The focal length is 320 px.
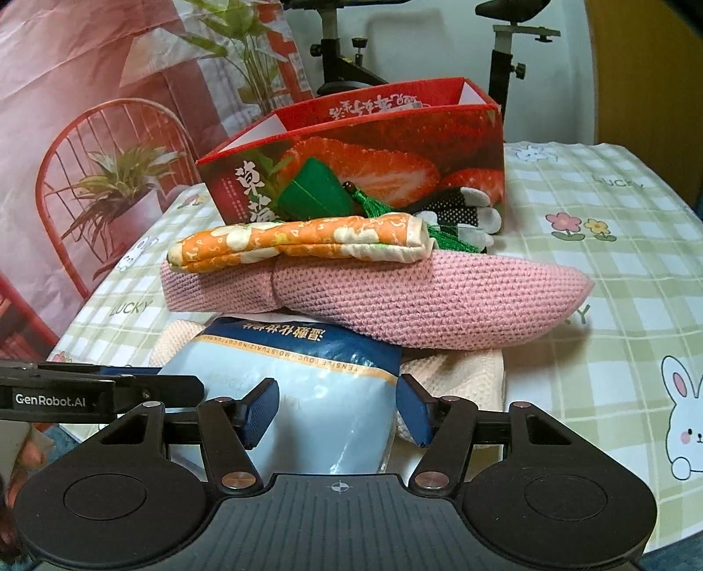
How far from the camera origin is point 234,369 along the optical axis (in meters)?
0.18

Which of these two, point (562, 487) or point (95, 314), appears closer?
point (562, 487)

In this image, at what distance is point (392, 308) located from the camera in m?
0.17

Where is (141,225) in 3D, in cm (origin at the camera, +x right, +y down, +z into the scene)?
(-44.1, -18.5, 63.5)

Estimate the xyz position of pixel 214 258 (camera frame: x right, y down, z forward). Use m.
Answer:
(-0.072, -0.029, 0.185)

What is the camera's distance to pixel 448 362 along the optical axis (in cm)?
18.0

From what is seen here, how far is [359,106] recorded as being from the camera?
422 millimetres

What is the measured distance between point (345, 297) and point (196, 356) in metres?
0.11

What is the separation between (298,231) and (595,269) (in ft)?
0.83

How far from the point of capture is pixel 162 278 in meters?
0.26

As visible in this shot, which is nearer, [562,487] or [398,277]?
[562,487]

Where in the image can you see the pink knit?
(396, 298)

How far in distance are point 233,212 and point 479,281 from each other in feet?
0.94

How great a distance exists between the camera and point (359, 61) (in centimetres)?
89.4

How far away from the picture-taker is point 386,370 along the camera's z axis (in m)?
0.17

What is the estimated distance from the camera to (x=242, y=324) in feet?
0.72

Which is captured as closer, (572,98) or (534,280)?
(534,280)

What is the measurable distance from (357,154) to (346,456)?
24.1cm
